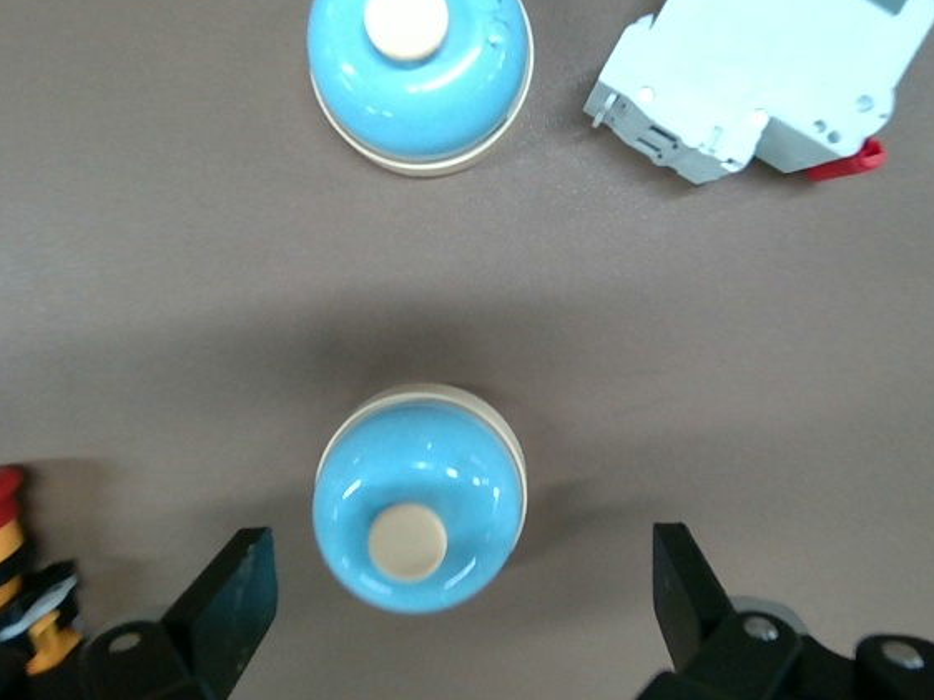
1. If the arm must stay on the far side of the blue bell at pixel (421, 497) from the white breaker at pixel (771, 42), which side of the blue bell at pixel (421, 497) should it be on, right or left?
left
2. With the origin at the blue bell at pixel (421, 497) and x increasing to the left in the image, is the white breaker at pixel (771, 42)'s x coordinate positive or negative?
negative
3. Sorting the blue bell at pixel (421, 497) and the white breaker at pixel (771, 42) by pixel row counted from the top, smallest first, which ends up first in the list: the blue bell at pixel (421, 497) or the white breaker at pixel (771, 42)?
the white breaker
